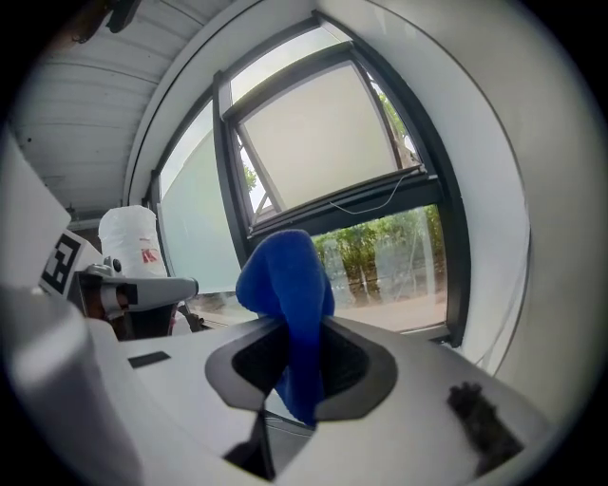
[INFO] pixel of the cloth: (287, 285)
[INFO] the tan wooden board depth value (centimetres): tan wooden board not found
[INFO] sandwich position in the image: not in the image
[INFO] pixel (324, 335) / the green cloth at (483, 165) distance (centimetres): not in this picture
